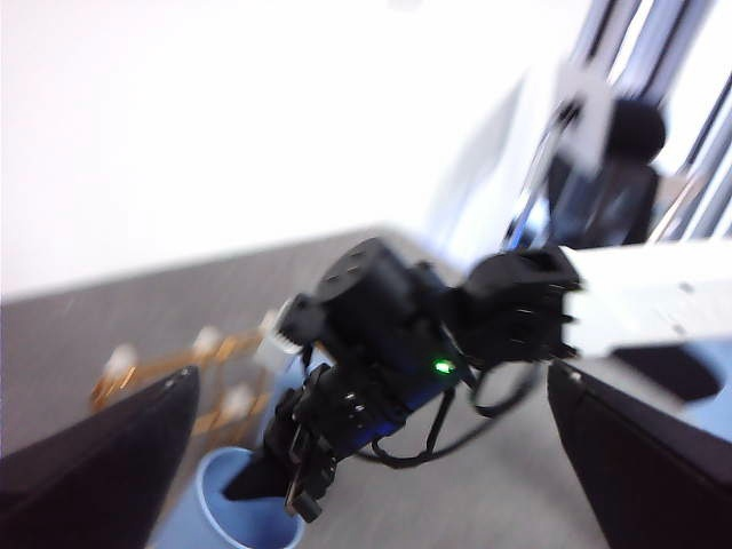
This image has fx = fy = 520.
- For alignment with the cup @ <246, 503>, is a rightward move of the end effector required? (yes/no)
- no
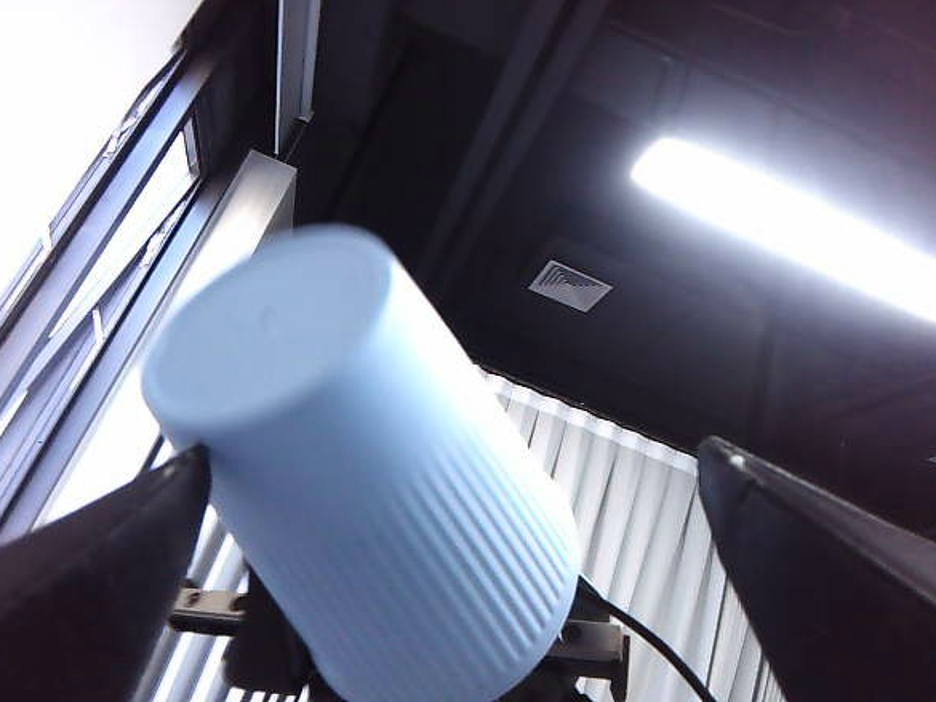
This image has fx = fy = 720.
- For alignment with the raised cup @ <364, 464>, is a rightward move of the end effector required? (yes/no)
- no
